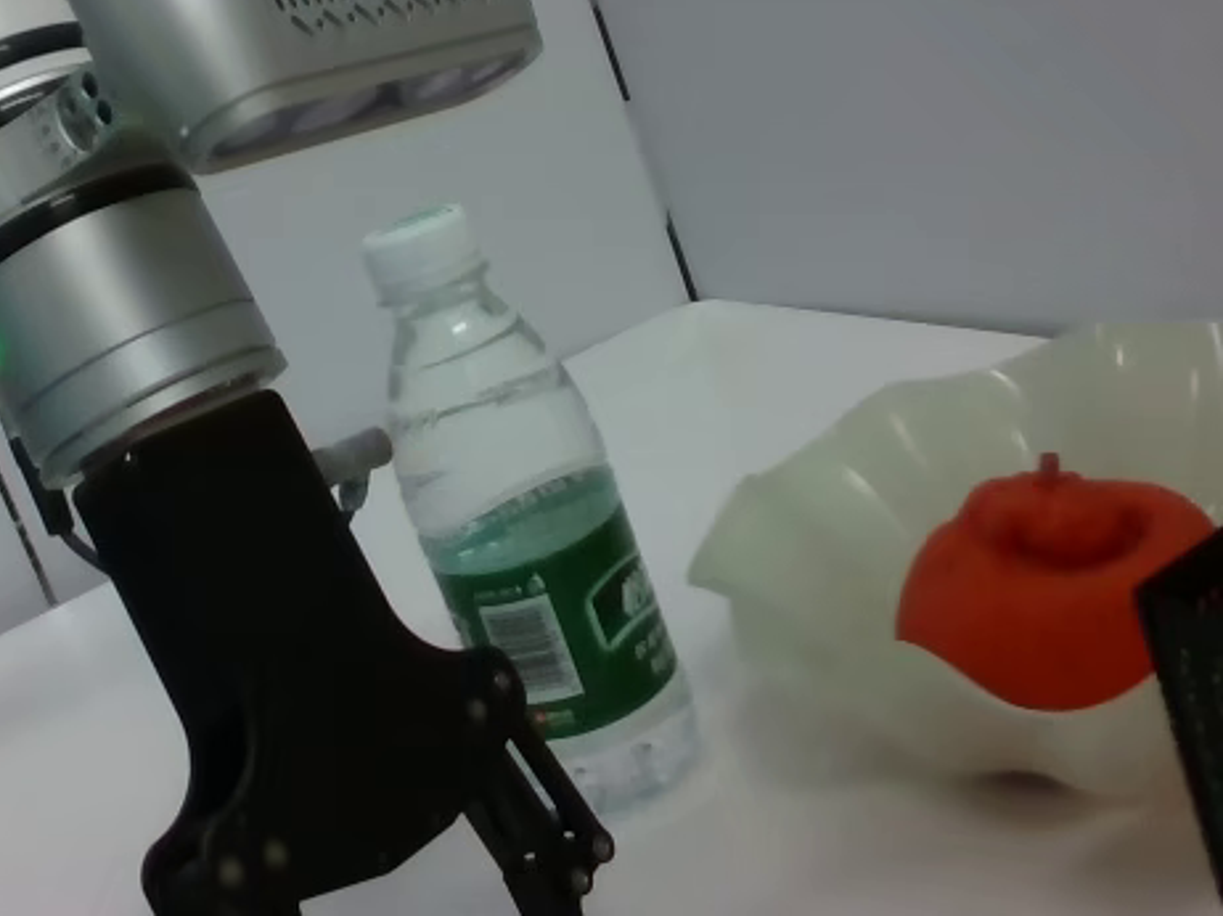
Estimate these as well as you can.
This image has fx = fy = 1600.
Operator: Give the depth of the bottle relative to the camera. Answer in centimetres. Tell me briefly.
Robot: Seen from the camera, the bottle lies at a depth of 44.7 cm.
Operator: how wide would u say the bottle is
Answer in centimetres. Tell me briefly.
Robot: The bottle measures 5.9 cm across.
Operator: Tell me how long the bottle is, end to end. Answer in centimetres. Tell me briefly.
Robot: The actual length of the bottle is close to 18.1 cm.
